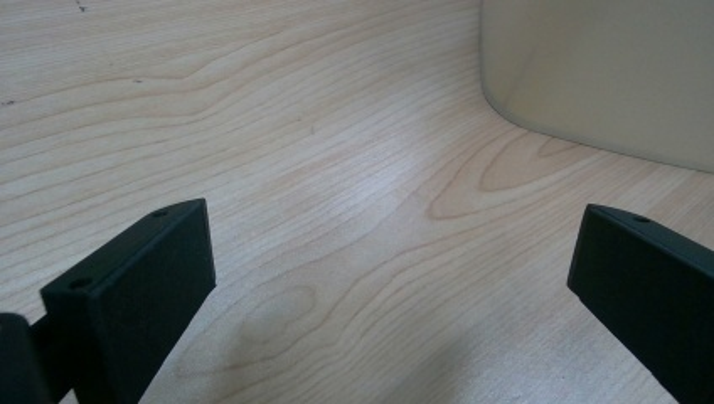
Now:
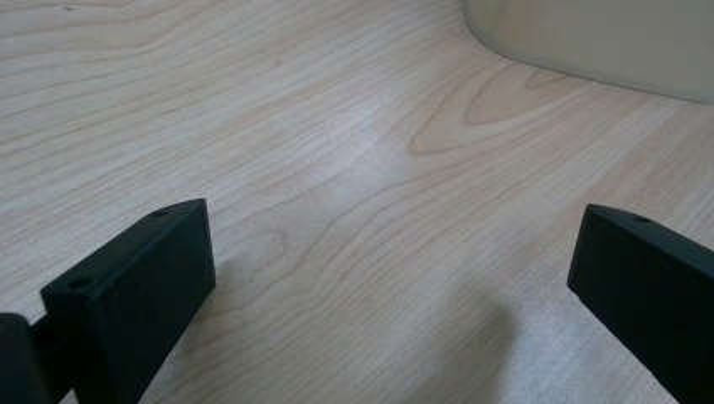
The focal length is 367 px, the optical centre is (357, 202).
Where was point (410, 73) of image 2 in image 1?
[430, 141]
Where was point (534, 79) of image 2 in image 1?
[546, 148]
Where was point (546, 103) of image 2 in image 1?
[557, 171]
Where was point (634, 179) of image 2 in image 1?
hidden
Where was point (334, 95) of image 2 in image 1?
[361, 161]
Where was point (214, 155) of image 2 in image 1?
[254, 215]
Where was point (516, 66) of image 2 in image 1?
[529, 135]
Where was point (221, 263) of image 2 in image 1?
[256, 315]
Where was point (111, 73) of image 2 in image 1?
[170, 138]
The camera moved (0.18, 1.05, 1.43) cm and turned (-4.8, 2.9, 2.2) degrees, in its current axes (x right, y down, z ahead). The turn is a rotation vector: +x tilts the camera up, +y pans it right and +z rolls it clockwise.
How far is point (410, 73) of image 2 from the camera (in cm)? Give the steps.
Match in image 1: (430, 141)
Lens distortion: small
Corrected for the turn = (430, 141) rotated by (4.8, -2.9, -2.2) degrees = (409, 107)
Shift in y = 107 - 73 = 34 px
Pixels from centre = 107 - 202 = -95 px
Depth = (focal length * move down - pixels from centre * move ahead) / shift = (367 * 1.05 - (-95) * 1.43) / 34 = (385.35 - (-135.85)) / 34 = 521.2 / 34 = 15.3 cm
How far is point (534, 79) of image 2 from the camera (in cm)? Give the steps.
Match in image 1: (546, 148)
Lens distortion: small
Corrected for the turn = (546, 148) rotated by (4.8, -2.9, -2.2) degrees = (523, 111)
Shift in y = 111 - 79 = 32 px
Pixels from centre = 111 - 202 = -91 px
Depth = (focal length * move down - pixels from centre * move ahead) / shift = (367 * 1.05 - (-91) * 1.43) / 32 = (385.35 - (-130.13)) / 32 = 515.48 / 32 = 16.1 cm
